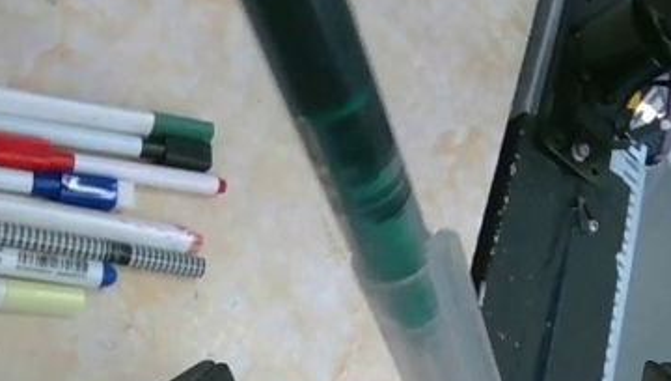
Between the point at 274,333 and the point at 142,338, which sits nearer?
the point at 142,338

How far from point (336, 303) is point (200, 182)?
94 mm

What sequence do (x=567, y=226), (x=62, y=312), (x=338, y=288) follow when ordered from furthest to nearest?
(x=567, y=226)
(x=338, y=288)
(x=62, y=312)

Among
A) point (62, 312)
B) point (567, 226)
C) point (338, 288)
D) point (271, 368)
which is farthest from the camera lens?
point (567, 226)

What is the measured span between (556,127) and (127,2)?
29.3cm

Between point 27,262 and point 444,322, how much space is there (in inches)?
10.75

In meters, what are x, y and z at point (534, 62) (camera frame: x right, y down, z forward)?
(0.141, -0.090, 0.568)

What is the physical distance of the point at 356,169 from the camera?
8.2cm

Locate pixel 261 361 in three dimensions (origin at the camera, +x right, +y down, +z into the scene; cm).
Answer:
(-3.5, 8.2, 38.9)

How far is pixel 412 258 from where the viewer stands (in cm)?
9.0

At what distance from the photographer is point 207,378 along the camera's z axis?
0.135 m

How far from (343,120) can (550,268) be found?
46.4cm

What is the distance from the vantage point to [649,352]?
556mm

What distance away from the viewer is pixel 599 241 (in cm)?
55.1

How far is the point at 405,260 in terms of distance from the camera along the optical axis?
9.0 centimetres

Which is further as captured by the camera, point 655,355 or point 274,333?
point 655,355

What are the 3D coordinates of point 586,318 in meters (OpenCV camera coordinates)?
(0.168, 0.085, 0.521)

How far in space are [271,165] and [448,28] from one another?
0.176 meters

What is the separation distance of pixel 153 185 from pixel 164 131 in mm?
27

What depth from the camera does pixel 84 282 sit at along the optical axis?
0.345 meters

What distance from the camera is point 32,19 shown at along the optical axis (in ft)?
1.242

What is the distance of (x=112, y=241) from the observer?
35.9 centimetres

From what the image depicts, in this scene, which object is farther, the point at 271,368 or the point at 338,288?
the point at 338,288
